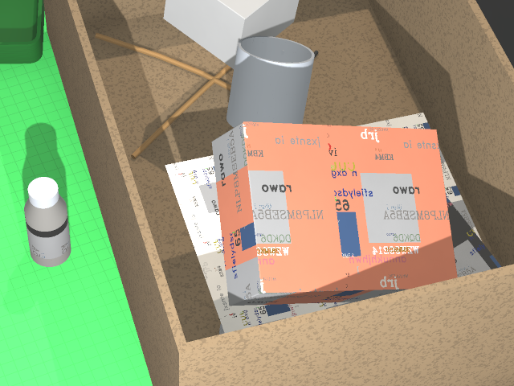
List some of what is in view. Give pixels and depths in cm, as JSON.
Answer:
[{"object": "box", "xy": [330, 212], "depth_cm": 126.4}]

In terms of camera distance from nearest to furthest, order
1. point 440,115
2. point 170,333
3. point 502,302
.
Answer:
point 170,333
point 502,302
point 440,115

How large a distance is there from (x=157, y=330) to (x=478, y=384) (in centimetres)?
33.6

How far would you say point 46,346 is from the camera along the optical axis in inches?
55.29

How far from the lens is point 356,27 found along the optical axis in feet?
5.550

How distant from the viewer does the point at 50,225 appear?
1406 millimetres

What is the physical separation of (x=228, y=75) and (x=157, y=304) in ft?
1.570

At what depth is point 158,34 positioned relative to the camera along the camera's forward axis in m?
1.669

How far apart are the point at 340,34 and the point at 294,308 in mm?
441

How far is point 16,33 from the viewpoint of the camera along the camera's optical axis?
166.0 centimetres

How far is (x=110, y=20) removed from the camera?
5.495 ft

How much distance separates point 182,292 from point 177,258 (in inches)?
1.69

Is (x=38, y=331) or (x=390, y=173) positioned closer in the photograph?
(x=390, y=173)

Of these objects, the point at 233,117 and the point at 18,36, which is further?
the point at 18,36

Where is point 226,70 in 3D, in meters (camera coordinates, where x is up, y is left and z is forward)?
(0.143, 0.035, 1.633)

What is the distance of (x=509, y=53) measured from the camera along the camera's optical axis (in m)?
2.211

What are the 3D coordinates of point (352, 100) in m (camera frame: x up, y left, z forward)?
(0.107, -0.112, 1.619)

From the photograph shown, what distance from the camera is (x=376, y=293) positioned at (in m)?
1.292
